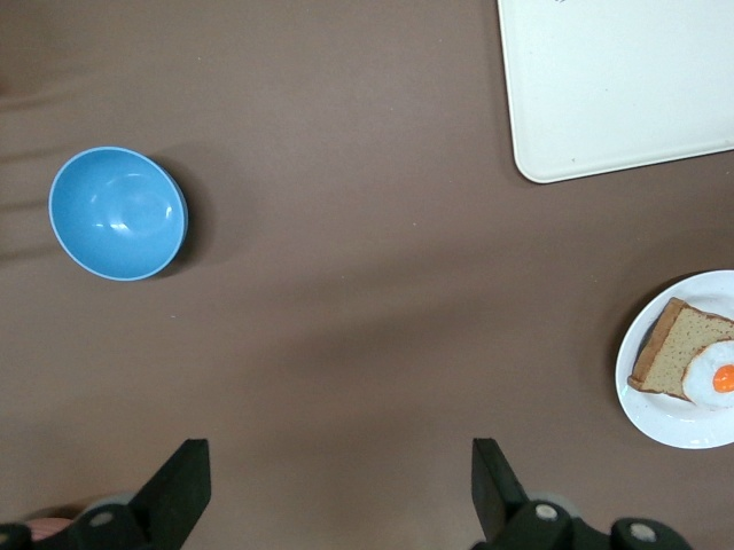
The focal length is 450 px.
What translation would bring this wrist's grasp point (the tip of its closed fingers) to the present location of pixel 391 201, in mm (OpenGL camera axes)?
(34, 150, -330)

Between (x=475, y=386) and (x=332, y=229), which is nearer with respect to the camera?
(x=332, y=229)

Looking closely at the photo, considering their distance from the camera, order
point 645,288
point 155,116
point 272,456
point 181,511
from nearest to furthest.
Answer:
1. point 181,511
2. point 155,116
3. point 645,288
4. point 272,456

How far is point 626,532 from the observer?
0.095 m

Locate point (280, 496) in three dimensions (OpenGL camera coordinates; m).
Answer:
(-0.117, -0.282, -0.575)

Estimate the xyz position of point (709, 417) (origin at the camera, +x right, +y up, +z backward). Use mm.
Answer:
(420, -171, -546)

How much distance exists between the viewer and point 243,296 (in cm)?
51.6

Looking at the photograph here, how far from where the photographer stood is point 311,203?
1.620 ft

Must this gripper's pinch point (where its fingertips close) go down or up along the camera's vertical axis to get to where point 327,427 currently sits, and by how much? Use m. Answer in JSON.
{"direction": "down", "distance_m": 0.123}

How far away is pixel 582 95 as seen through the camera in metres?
0.470

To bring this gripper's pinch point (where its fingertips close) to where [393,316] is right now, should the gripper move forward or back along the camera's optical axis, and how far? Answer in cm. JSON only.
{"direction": "forward", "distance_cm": 35.9}

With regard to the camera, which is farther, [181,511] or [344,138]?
[344,138]

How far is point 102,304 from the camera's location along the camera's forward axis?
0.517 metres

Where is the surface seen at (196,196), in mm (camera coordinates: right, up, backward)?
(-193, 93, -491)

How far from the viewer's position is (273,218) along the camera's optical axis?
49.7 cm

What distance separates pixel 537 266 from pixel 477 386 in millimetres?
162

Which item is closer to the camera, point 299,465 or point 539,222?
point 539,222

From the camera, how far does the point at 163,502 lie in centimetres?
11.7

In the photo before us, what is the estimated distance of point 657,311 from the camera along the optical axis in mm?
497

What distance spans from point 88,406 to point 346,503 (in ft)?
1.140

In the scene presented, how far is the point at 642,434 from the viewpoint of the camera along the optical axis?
561 mm

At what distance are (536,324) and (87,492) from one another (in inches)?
23.95

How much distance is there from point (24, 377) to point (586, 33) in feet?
2.464

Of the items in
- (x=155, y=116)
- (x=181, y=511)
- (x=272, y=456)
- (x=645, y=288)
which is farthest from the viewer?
(x=272, y=456)

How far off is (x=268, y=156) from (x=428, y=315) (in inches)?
10.00

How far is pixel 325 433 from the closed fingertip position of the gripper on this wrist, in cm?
41.5

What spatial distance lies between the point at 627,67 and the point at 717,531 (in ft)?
1.992
